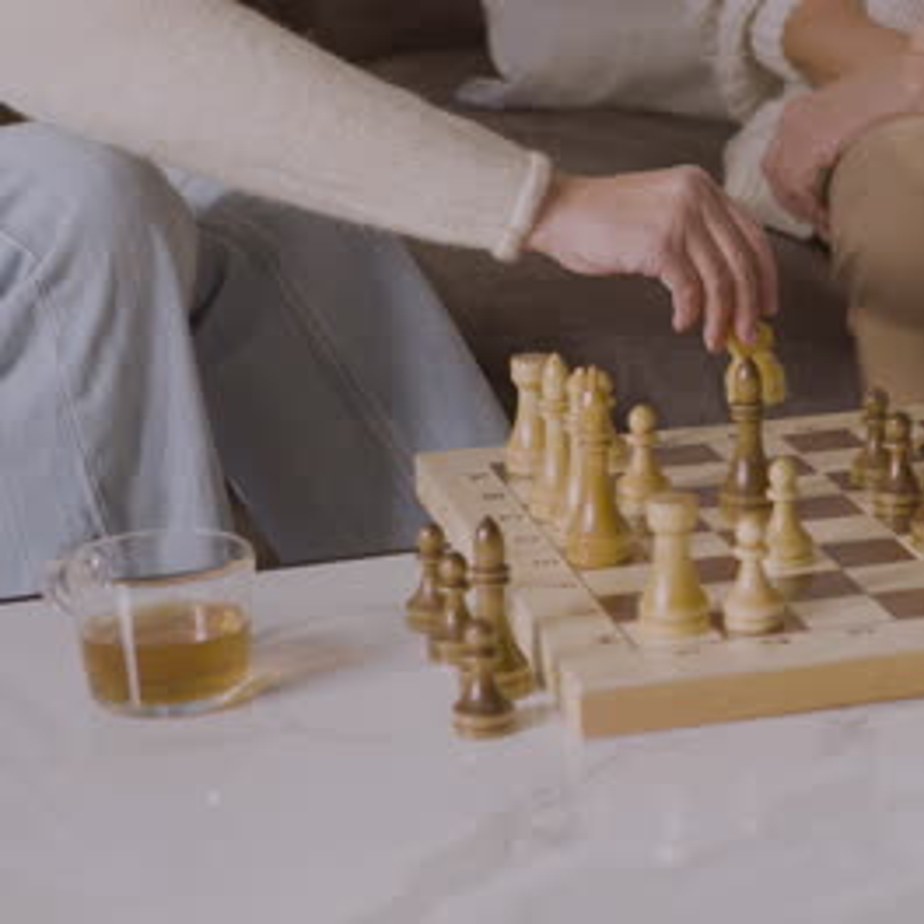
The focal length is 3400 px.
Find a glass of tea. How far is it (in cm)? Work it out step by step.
Pixel: (159, 617)
Endpoints: (50, 565), (246, 666)
Apparent size = sqrt((246 - 50)**2 + (666 - 565)**2) = 220 px
Physical size ~ 9.6 cm
Distance = focal length * physical size / apparent size = 3400 * 9.6 / 220 = 148.4 cm
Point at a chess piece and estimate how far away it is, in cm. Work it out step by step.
Pixel: (596, 491)
Endpoints: (593, 379), (596, 565)
Apparent size = sqrt((596 - 593)**2 + (565 - 379)**2) = 186 px
Physical size ~ 8.6 cm
Distance = focal length * physical size / apparent size = 3400 * 8.6 / 186 = 157.2 cm
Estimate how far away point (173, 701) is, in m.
1.473
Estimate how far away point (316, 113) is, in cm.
168.5
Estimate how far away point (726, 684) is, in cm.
144.8
